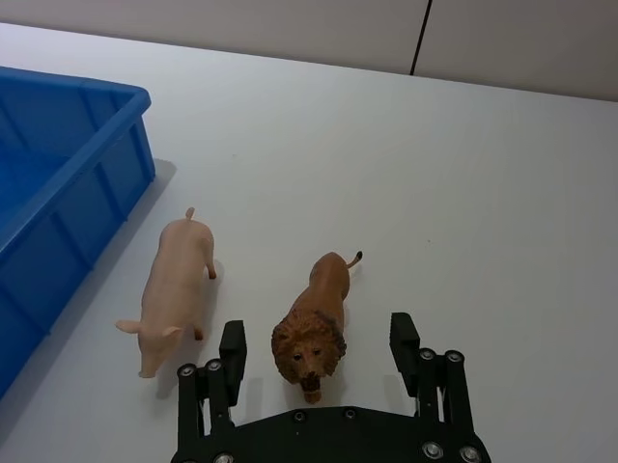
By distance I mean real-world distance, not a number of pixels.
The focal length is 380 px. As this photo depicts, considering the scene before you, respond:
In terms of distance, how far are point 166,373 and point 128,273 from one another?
0.261 feet

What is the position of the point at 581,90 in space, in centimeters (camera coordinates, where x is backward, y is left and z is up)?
(-47.0, -34.3, 17.8)

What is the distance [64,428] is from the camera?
0.616ft

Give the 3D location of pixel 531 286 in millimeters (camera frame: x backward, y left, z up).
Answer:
(-267, -158, -39)

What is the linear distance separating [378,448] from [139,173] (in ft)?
0.88

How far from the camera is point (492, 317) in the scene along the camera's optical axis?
9.72 inches

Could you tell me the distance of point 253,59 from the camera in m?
0.48

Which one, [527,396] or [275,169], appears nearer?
[527,396]

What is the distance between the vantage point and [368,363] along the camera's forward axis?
8.74 inches

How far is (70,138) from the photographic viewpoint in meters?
0.31

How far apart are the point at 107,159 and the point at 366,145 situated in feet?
0.76

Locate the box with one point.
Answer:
[57,163]

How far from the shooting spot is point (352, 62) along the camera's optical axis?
49.5cm

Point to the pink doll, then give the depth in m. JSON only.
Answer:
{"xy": [173, 295], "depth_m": 0.193}

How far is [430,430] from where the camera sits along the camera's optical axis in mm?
104

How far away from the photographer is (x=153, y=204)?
0.991 ft

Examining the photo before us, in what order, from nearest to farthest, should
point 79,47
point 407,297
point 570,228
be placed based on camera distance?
1. point 407,297
2. point 570,228
3. point 79,47

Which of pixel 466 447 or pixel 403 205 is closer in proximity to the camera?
pixel 466 447

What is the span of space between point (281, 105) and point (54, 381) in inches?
12.77
